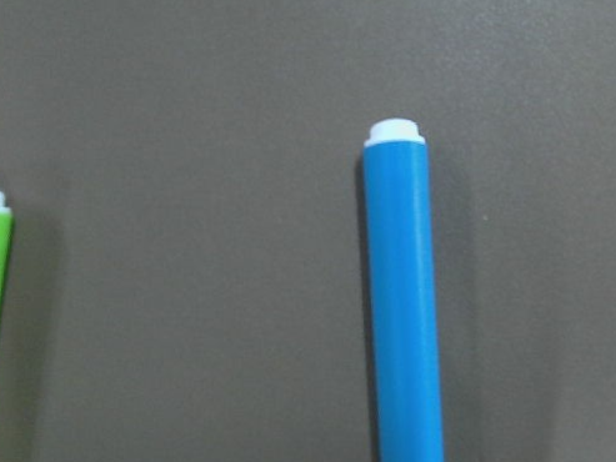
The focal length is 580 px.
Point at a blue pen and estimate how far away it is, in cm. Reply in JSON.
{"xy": [395, 149], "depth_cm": 13.6}
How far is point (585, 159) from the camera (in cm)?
14.9
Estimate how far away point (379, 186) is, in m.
0.14
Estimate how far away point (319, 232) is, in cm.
14.6
